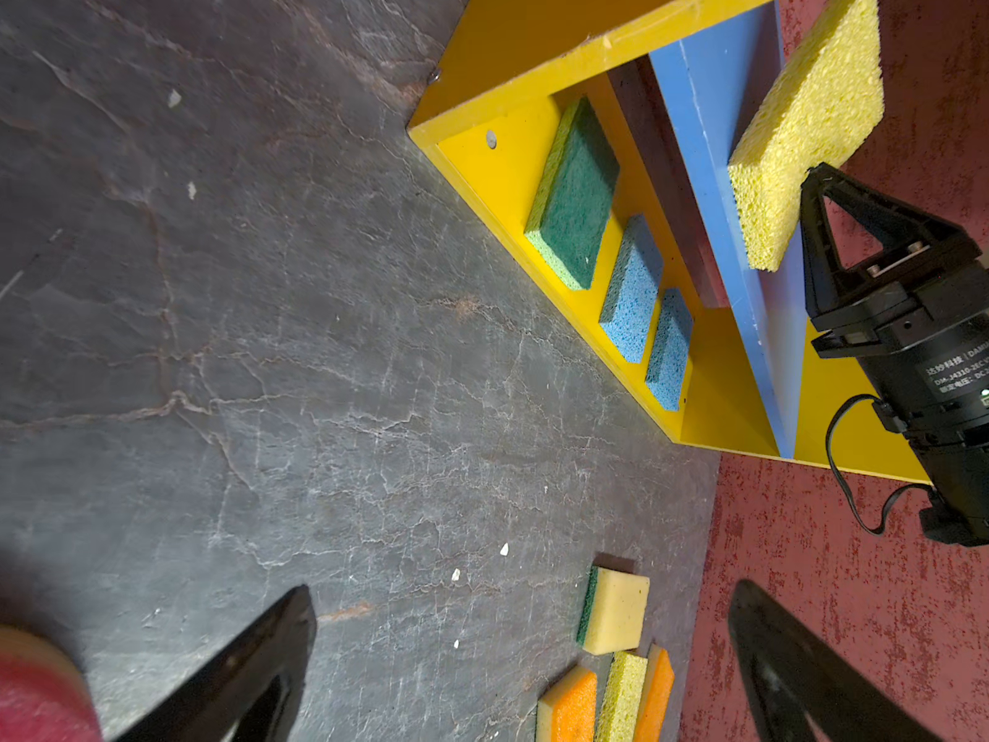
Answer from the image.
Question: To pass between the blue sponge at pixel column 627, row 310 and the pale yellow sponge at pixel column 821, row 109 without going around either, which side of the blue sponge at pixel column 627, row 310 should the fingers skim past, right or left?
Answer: right

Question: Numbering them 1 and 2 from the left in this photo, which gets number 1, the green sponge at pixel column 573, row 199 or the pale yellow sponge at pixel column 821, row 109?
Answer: the green sponge

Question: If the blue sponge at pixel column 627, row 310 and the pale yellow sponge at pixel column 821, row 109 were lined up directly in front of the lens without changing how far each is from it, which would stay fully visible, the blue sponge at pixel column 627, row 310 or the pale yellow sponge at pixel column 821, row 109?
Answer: the pale yellow sponge

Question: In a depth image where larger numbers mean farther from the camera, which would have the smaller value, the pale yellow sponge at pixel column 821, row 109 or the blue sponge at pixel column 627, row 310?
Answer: the pale yellow sponge

